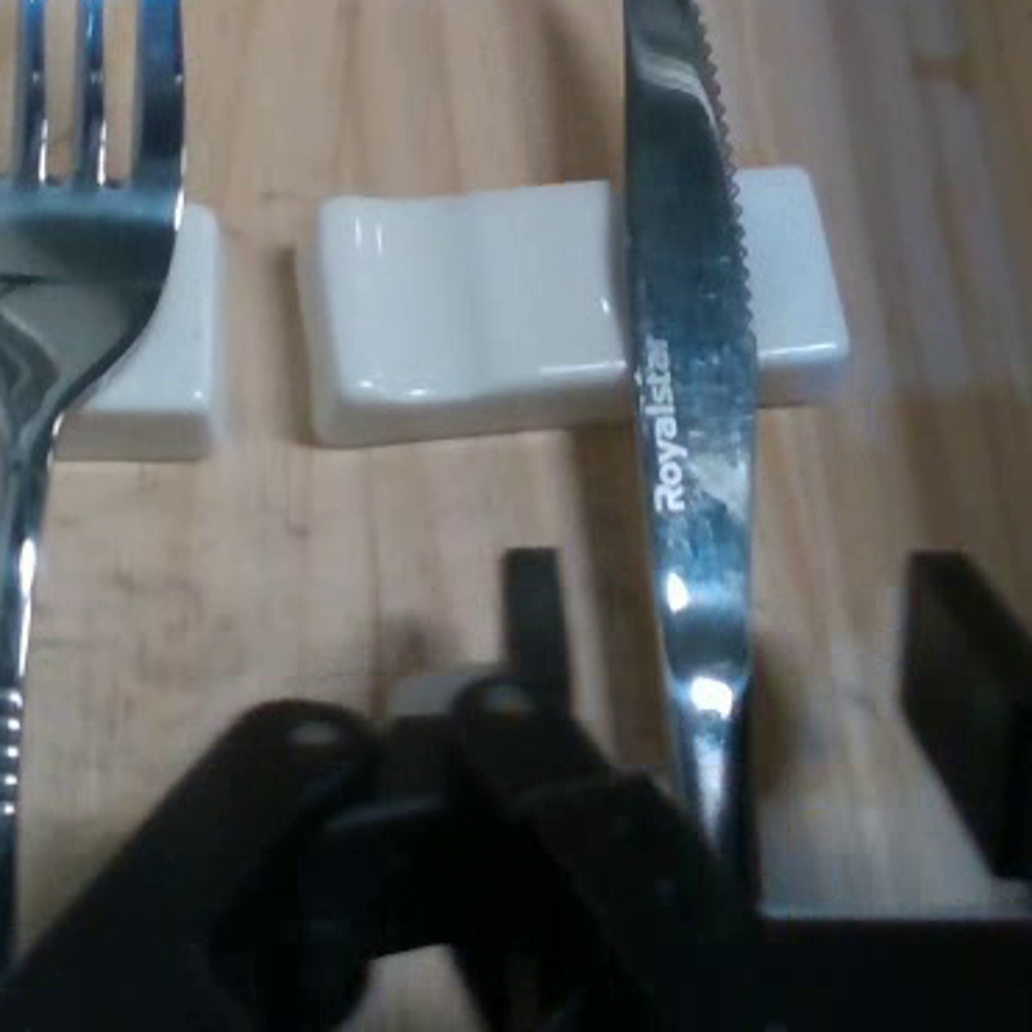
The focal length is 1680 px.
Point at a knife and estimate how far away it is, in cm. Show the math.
Position in the image: (694, 351)
Opposite edges: (636, 384), (756, 379)
Size in pixels = sqrt((756 - 636)^2 + (384 - 379)^2) = 120 px
Physical size ≈ 1.6 cm
Depth = focal length * physical size / size in pixels = 1680 * 1.6 / 120 = 22.4 cm
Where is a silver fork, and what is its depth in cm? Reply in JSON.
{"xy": [51, 265], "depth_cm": 21.4}
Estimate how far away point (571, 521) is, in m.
0.234
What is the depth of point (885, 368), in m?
0.248
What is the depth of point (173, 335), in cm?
22.0
